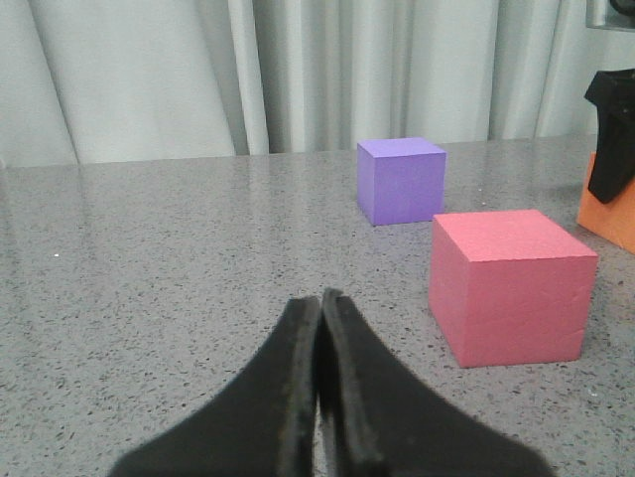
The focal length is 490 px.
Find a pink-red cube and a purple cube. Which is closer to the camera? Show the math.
Pink-red cube: at (512, 278), depth ~ 22.4 cm
Purple cube: at (400, 171), depth ~ 39.5 cm
Comparison: 22.4 < 39.5
Closer to the camera: pink-red cube
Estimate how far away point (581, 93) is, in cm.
69.5
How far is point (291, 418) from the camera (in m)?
0.066
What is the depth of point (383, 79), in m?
0.645
